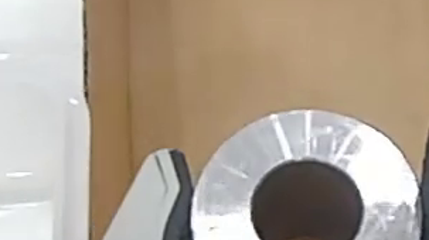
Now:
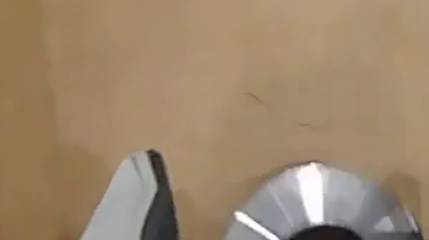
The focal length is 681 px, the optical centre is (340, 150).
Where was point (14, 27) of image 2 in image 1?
[156, 90]
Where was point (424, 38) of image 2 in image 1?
[419, 118]
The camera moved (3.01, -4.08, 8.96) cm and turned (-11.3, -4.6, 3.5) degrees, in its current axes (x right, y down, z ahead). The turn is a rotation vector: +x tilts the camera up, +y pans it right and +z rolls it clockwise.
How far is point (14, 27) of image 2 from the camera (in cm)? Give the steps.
In image 1: (156, 90)
Lens distortion: small
Corrected for the turn = (156, 90) rotated by (11.3, 4.6, -3.5) degrees = (201, -37)
Disparity in x = 201 − 14 = 187 px
Pixels from centre = 201 − 340 = -139 px
Depth = (focal length × move right − pixels from centre × move ahead) ÷ disparity = (681 × 3.01 − (-139) × 8.96) ÷ 187 = (2049.81 − (-1245.44)) ÷ 187 = 3295.25 ÷ 187 = 17.6 cm
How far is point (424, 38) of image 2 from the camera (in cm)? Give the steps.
In image 1: (419, 118)
Lens distortion: small
Corrected for the turn = (419, 118) rotated by (11.3, 4.6, -3.5) degrees = (472, -28)
Disparity in y = -28 − 38 = -66 px
Pixels from centre = -28 − 150 = -178 px
Depth = (focal length × move down − pixels from centre × move ahead) ÷ disparity = (681 × (-4.08) − (-178) × 8.96) ÷ (-66) = (-2778.48 − (-1594.88)) ÷ (-66) = -1183.6 ÷ (-66) = 17.9 cm
